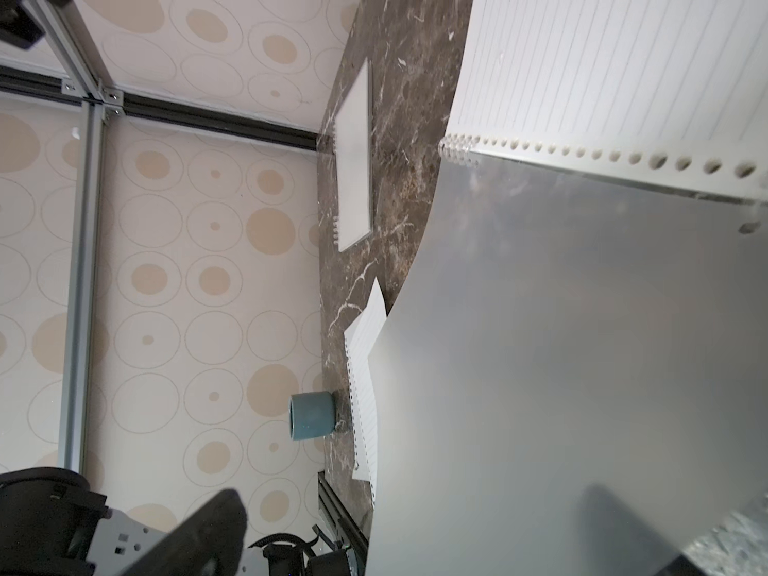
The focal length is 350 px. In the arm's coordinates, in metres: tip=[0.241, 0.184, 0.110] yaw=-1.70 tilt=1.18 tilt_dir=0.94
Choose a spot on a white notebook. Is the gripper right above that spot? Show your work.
White notebook: at (751, 99)
Spot straight below the gripper: (648, 444)
Gap right in the picture ~ 0.031 m
Gap up in the picture ~ 0.113 m
Picture right, in the arm's axes = (cos(yaw), sin(yaw)) = (cos(-1.70), sin(-1.70)) = (-0.129, -0.992)
Picture up, in the arm's axes = (-sin(yaw), cos(yaw)) = (0.992, -0.129)
Move = gap right * picture right + gap up * picture up = 0.031 * (-0.129, -0.992) + 0.113 * (0.992, -0.129) = (0.108, -0.045) m
Goal = tip + move = (0.241, 0.184) + (0.108, -0.045) = (0.349, 0.139) m
Length of the move = sqrt(0.108**2 + (-0.045)**2) = 0.117 m
Lined up (within 0.02 m)? 0.117 >= 0.02, so no
